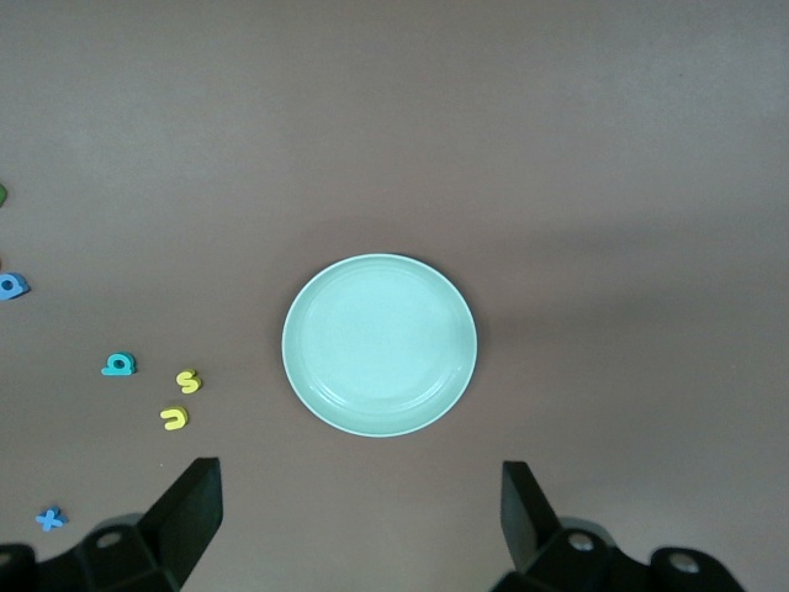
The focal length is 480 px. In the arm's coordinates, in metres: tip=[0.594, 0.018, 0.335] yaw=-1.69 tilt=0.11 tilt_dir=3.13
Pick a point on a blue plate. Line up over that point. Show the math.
Blue plate: pixel (379, 336)
Spot straight below the gripper: (379, 282)
Gap right in the image ≈ -0.001 m
Gap up in the image ≈ -0.059 m
Image right, in the arm's axes = (cos(yaw), sin(yaw)) = (cos(-1.69), sin(-1.69)) = (-0.119, -0.993)
Image up, in the arm's axes = (-sin(yaw), cos(yaw)) = (0.993, -0.119)
Move = gap right · image right + gap up · image up = -0.001 · (-0.119, -0.993) + (-0.059) · (0.993, -0.119) = (-0.058, 0.008) m
New position = tip + move = (0.594, 0.018) + (-0.058, 0.008) = (0.536, 0.026) m
Length of the move = √((-0.058)² + 0.008²) = 0.059 m
Lined up to begin with (within 0.02 m)? 0.059 ≥ 0.02, so no
